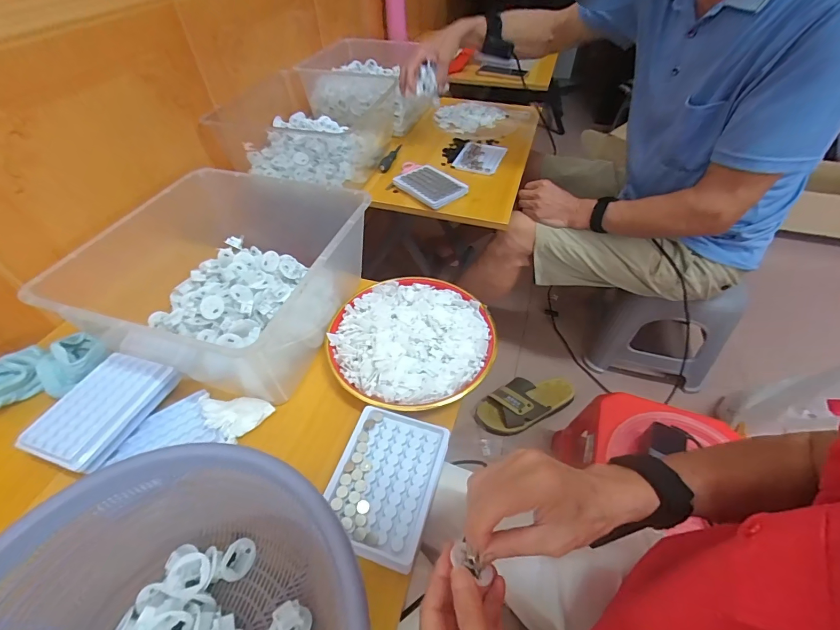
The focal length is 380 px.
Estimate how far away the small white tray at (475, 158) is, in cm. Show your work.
Opposite edges: (451, 164), (506, 148)
True size ~ 13.4 cm
Size in pixels = sqrt((506 - 451)**2 + (164 - 148)**2) = 57 px
Distance from the camera = focal length * true size / size in pixels = 380 * 13.4 / 57 = 89.3 cm
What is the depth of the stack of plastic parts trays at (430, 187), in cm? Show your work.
Opposite edges: (392, 180), (468, 191)
True size ~ 15.9 cm
Size in pixels = sqrt((468 - 392)**2 + (191 - 180)**2) = 77 px
Distance from the camera = focal length * true size / size in pixels = 380 * 15.9 / 77 = 78.5 cm
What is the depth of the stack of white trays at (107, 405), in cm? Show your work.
Opposite edges: (46, 461), (158, 363)
True size ~ 17.0 cm
Size in pixels = sqrt((158 - 46)**2 + (461 - 363)**2) = 149 px
Distance from the camera = focal length * true size / size in pixels = 380 * 17.0 / 149 = 43.4 cm
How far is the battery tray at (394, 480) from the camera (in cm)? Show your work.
Opposite edges: (403, 415), (360, 556)
True size ~ 14.6 cm
Size in pixels = sqrt((403 - 360)**2 + (556 - 415)**2) = 147 px
Distance from the camera = focal length * true size / size in pixels = 380 * 14.6 / 147 = 37.7 cm
